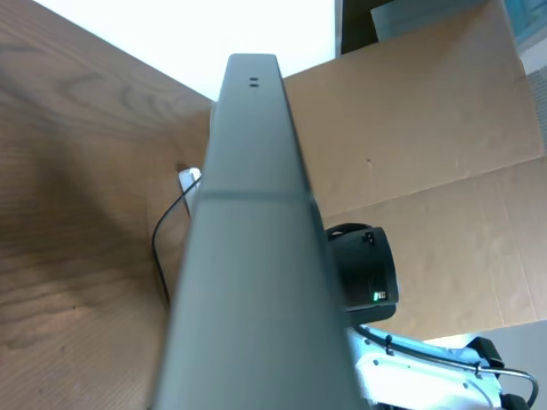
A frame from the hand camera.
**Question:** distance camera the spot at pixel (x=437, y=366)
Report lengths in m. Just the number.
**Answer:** 0.332

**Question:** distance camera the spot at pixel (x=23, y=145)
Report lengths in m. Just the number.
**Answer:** 0.342

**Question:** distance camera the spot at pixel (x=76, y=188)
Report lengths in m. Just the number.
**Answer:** 0.398

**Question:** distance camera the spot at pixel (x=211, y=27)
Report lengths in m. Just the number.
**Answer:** 0.641

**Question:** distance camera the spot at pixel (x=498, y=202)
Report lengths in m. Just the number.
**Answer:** 0.977

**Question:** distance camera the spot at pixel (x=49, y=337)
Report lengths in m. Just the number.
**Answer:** 0.310

